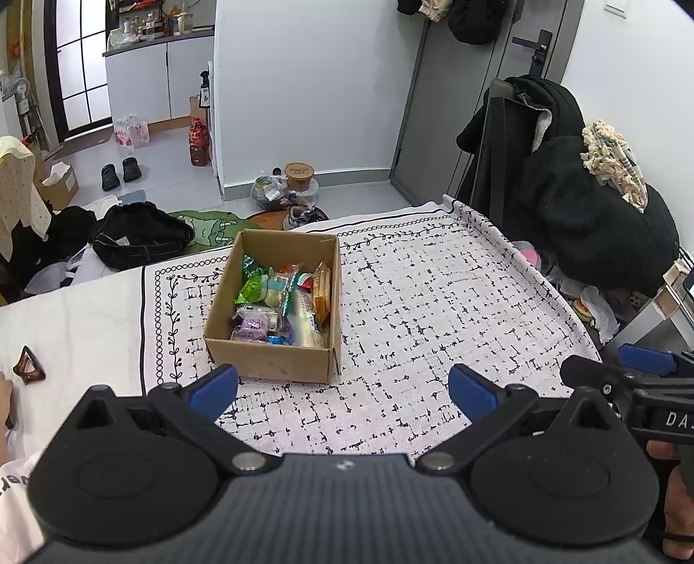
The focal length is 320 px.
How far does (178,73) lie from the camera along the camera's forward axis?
1713 mm

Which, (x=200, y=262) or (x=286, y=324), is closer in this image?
(x=286, y=324)

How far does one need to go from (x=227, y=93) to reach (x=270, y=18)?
369mm

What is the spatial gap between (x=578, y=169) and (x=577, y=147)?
0.227 ft

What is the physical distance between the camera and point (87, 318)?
41.9cm

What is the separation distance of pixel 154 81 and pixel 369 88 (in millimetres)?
1631

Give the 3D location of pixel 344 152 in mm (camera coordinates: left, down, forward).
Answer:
(-2, -695, 1541)

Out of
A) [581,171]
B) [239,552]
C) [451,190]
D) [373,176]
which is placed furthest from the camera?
[373,176]

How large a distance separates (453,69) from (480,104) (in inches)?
9.08

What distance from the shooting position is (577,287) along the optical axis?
58.3 cm

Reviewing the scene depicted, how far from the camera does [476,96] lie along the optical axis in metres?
1.041

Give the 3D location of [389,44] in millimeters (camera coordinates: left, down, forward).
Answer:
(-207, -1120, 1149)

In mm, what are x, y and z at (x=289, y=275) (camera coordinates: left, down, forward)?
(75, -19, 443)

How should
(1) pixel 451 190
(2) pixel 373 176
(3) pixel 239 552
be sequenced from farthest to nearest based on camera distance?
(2) pixel 373 176 > (1) pixel 451 190 > (3) pixel 239 552

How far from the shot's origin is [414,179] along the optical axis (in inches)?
61.51

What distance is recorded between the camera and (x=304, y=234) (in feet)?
1.562

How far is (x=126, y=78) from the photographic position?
1540 millimetres

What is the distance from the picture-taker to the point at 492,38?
0.834 metres

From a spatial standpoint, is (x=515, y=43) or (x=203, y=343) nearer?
(x=203, y=343)

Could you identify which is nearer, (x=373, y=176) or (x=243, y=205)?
(x=243, y=205)

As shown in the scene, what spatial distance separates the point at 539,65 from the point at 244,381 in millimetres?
1206

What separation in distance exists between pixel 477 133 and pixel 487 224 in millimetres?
338

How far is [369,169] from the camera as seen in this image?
1658 millimetres
